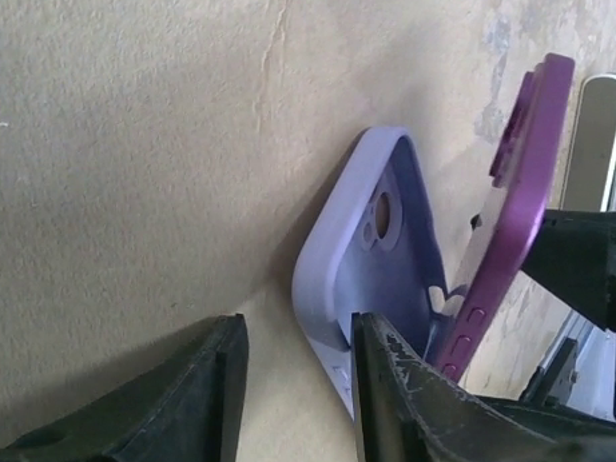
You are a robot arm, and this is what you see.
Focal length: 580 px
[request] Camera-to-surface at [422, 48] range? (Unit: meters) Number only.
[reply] 0.200
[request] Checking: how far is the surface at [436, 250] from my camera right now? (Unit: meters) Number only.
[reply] 0.211
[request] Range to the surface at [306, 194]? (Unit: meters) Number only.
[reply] 0.166
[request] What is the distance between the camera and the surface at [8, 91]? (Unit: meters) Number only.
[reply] 0.096
